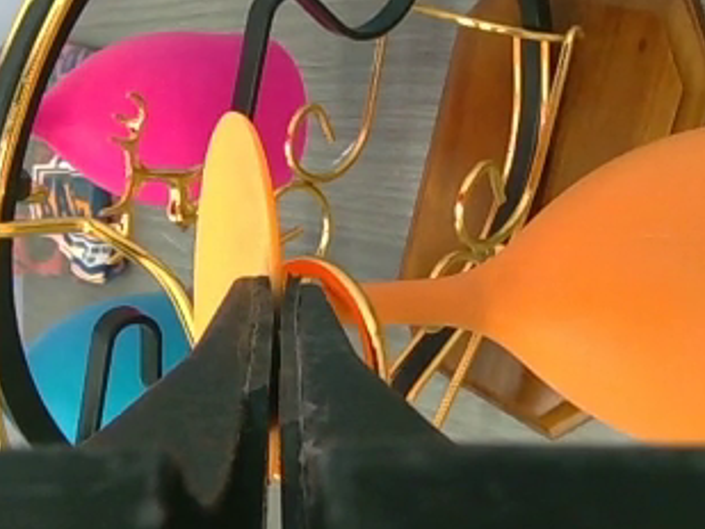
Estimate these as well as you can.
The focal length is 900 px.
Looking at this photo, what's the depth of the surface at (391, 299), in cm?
18 centimetres
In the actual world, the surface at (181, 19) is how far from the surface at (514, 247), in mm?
504 millimetres
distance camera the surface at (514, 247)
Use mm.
189 millimetres
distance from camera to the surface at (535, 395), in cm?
45 centimetres
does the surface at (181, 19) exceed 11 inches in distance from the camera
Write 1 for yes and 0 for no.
1
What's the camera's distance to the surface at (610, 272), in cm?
18 centimetres
